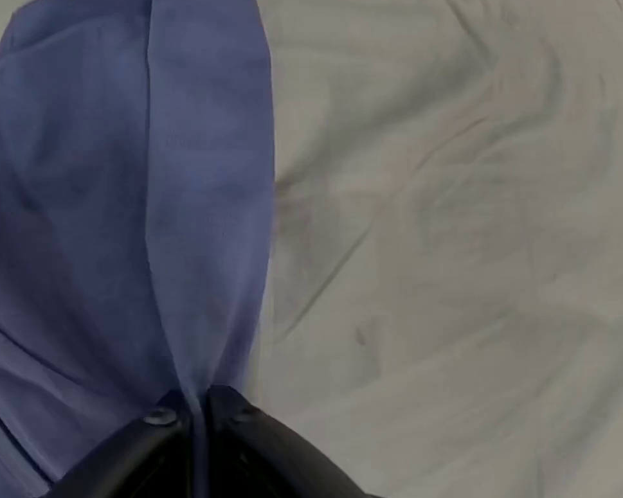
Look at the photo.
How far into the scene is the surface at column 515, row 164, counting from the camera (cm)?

15.5 cm

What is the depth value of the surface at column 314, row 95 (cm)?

14.0 cm

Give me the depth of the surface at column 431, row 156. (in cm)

14.5 cm

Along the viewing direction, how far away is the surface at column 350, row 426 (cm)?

12.5 cm

